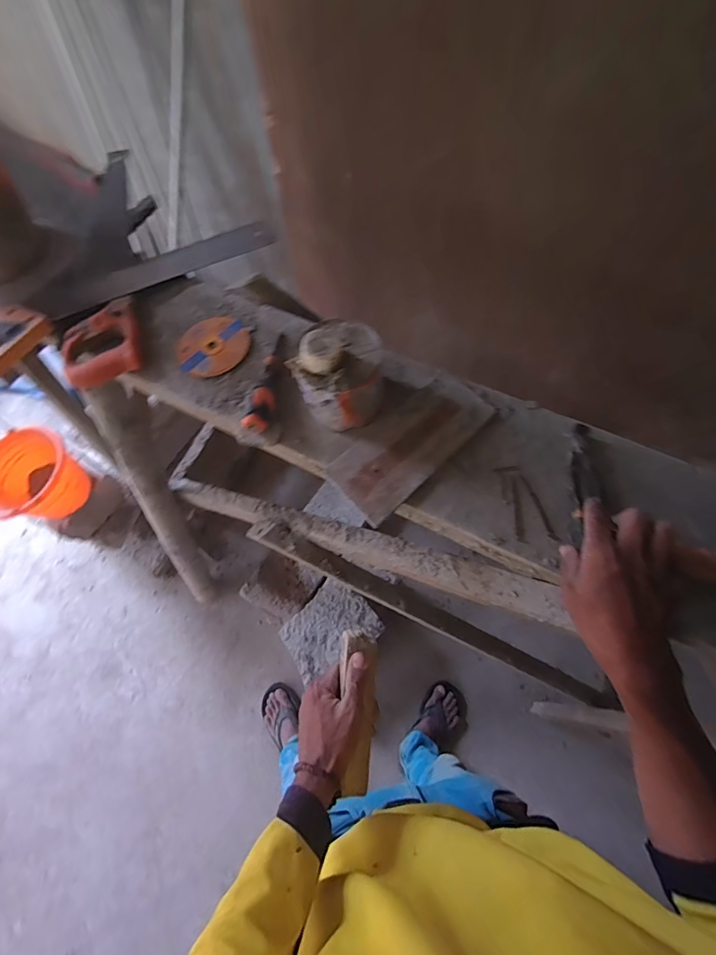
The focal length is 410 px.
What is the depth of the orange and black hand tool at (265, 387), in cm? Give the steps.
Edge pixels: (283, 335), (249, 432)
Real size across the view ≈ 13.0 cm
Apparent size = √((283 - 249)² + (432 - 335)²) = 103 px
Distance = focal length × real size / apparent size = 410 × 13.0 / 103 = 51.7 cm
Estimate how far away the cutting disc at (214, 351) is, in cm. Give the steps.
Edge pixels: (177, 347), (251, 347)
Real size across the view ≈ 10.3 cm
Apparent size = 251 - 177 = 74 px
Distance = focal length × real size / apparent size = 410 × 10.3 / 74 = 57.1 cm
